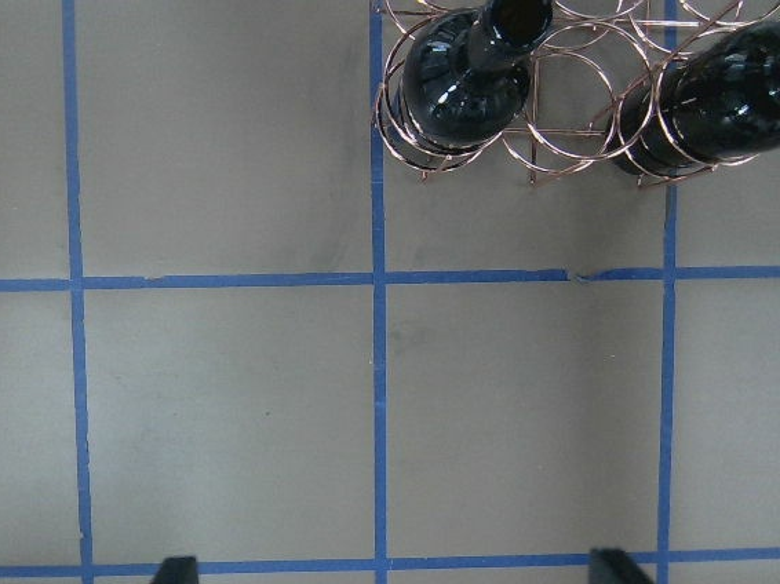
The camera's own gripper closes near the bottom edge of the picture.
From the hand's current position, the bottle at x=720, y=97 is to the right.
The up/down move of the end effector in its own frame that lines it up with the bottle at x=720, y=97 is 17 centimeters up.
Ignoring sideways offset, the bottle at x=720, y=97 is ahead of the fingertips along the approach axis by 21 centimeters.
